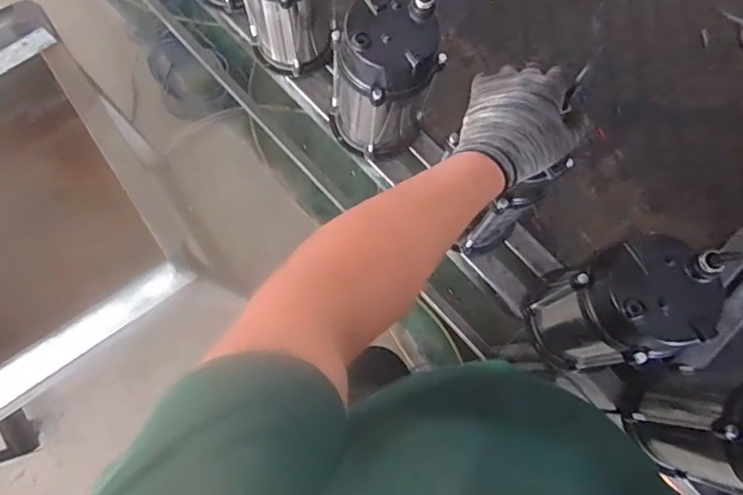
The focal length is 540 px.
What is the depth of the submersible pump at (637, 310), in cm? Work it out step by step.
Edges: (535, 348), (717, 273)
Actual size ≈ 23.8 cm
Size in pixels = √((717 - 535)² + (348 - 273)²) = 197 px
Depth = focal length × actual size / size in pixels = 540 × 23.8 / 197 = 65.2 cm
